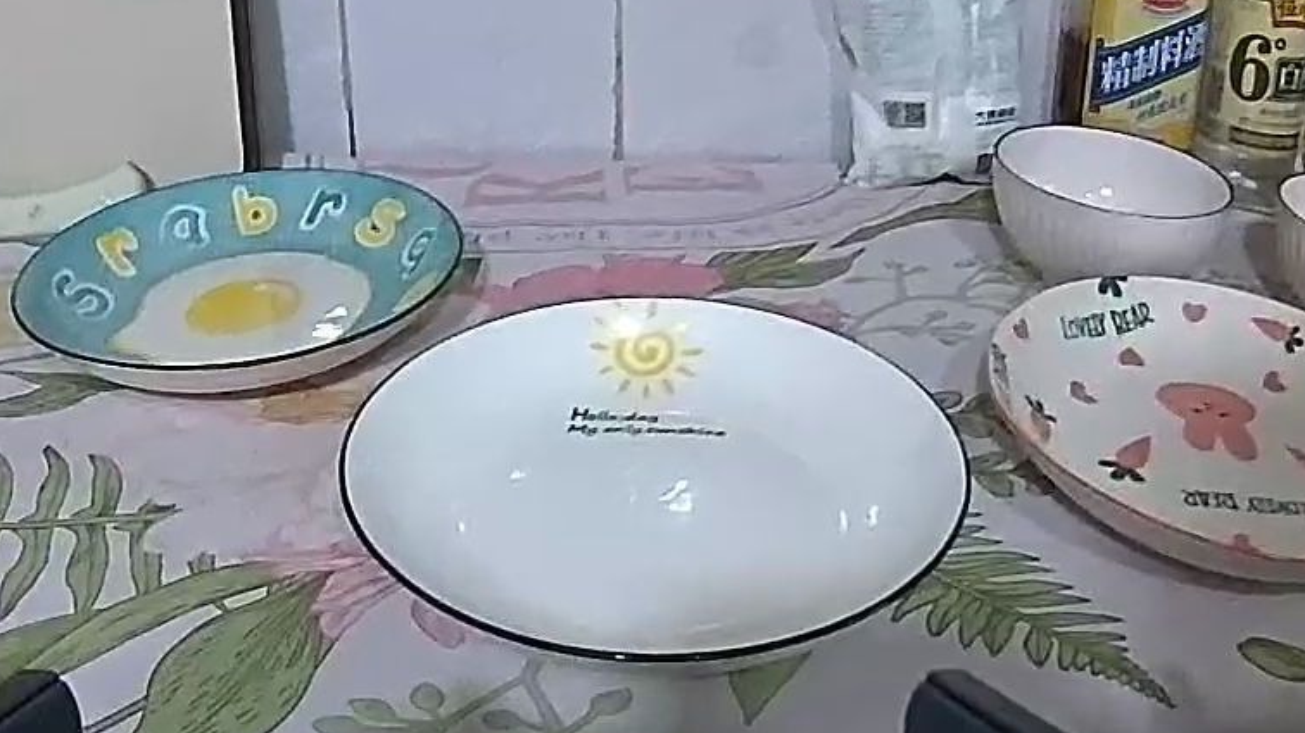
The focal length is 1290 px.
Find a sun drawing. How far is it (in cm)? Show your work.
Pixel: (641, 356)
Edge pixels: (590, 348), (692, 366)
Apparent size = sqrt((692 - 590)^2 + (366 - 348)^2) = 104 px
True size: about 4.0 cm
Depth = focal length * true size / apparent size = 1290 * 4.0 / 104 = 49.6 cm
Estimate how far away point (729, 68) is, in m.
0.70
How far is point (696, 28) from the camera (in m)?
0.69
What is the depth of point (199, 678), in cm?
37.9
